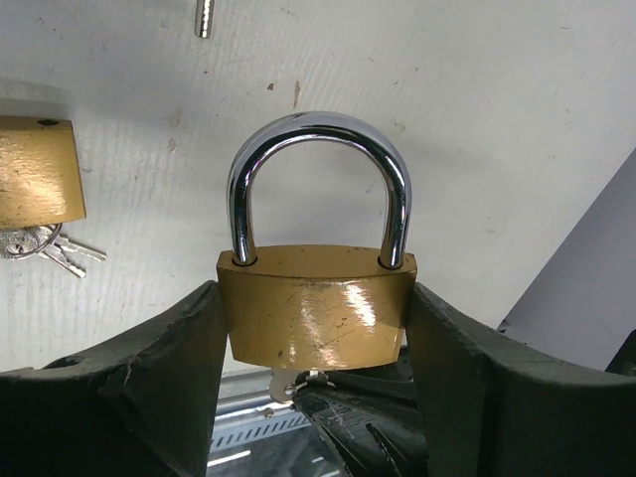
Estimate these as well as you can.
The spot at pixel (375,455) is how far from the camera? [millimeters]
183
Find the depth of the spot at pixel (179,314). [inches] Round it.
4
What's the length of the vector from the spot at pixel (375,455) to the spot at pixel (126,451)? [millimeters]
144
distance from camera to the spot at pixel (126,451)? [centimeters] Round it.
7
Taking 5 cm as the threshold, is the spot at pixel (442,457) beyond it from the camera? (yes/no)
Yes
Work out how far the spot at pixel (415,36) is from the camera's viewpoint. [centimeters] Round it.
23
